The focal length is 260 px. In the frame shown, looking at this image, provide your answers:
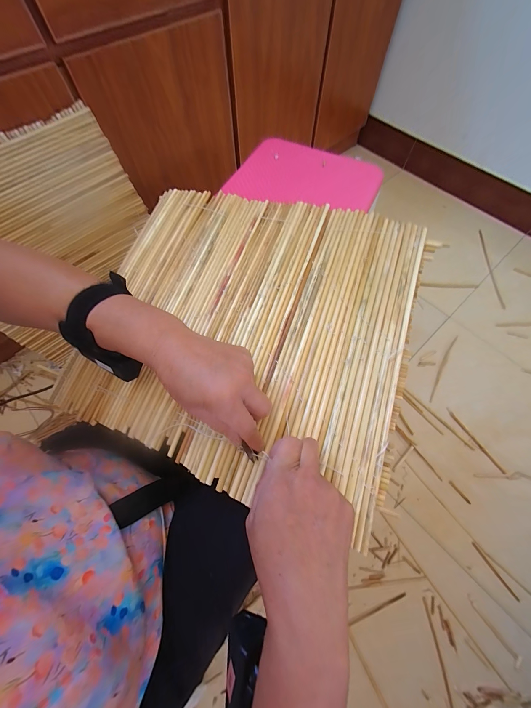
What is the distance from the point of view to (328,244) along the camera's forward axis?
37.4 centimetres

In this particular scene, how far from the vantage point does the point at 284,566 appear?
0.17 metres

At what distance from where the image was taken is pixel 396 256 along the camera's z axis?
0.35 m

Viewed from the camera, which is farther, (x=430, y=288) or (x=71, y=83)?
(x=430, y=288)

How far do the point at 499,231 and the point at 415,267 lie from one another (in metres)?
1.07

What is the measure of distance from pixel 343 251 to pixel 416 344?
1.948ft

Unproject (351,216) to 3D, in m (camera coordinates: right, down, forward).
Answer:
(0.129, -0.205, 0.388)

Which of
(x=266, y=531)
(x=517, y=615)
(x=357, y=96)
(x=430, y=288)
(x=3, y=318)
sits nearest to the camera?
(x=266, y=531)

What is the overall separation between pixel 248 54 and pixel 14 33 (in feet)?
2.12

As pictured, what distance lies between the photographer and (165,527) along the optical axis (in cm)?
31.4

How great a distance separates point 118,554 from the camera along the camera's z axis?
0.807 feet

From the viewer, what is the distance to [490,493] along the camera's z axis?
0.66 meters

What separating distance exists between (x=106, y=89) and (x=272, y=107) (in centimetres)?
63.1

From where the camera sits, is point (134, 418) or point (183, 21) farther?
point (183, 21)

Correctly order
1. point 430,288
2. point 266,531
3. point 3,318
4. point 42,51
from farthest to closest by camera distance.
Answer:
1. point 430,288
2. point 42,51
3. point 3,318
4. point 266,531

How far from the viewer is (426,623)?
552mm

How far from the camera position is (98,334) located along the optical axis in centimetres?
23.8

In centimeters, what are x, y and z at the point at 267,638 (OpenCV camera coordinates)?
(0.1, 18.2, 16.6)

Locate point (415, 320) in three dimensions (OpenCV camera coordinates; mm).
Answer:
(493, -111, 853)

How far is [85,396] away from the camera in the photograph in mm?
338

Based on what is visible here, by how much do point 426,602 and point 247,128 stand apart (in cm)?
149.7

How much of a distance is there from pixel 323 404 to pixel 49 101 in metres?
0.71

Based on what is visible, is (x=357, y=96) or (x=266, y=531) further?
(x=357, y=96)
